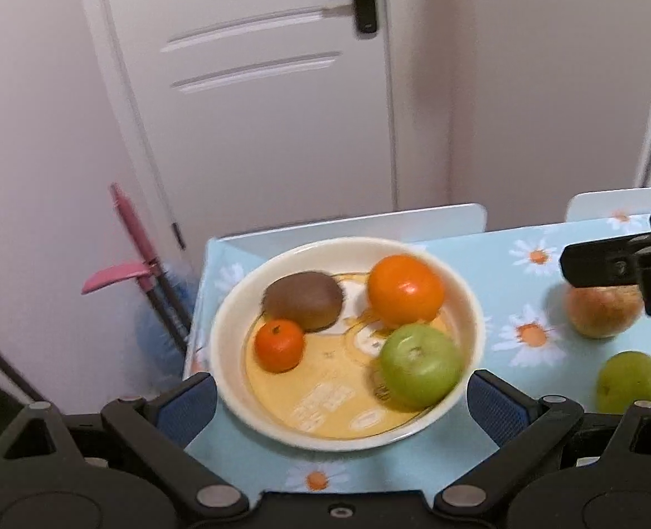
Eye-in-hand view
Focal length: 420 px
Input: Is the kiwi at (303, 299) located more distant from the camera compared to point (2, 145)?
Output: no
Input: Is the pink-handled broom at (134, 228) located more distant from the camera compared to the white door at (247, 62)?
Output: no
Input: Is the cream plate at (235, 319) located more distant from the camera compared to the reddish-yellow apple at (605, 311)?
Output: yes
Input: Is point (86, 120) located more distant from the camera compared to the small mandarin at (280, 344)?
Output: yes
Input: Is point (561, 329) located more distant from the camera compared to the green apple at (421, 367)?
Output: yes
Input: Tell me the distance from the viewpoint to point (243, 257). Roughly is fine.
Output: 38 centimetres
